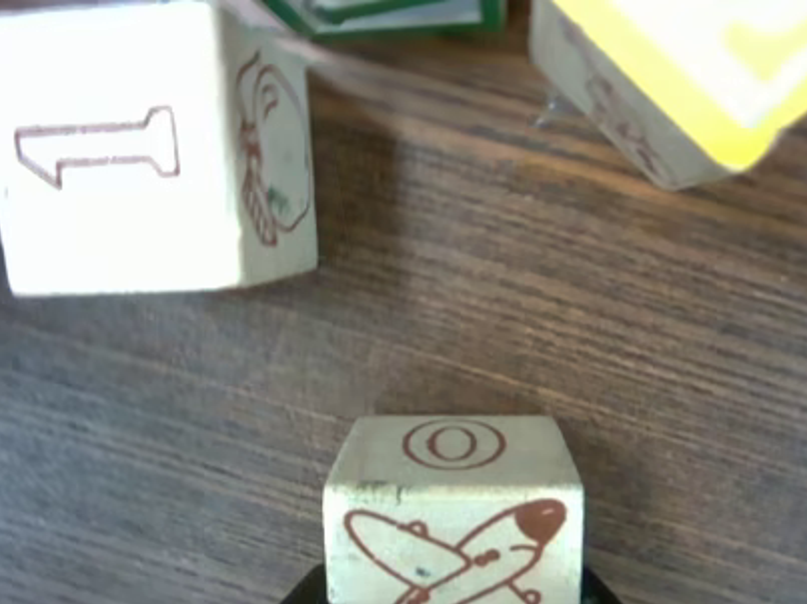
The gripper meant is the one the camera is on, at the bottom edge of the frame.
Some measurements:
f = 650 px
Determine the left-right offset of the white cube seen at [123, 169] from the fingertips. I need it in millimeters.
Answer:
Left 36 mm.
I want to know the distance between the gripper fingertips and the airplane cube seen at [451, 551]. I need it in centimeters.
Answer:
2.0 cm.
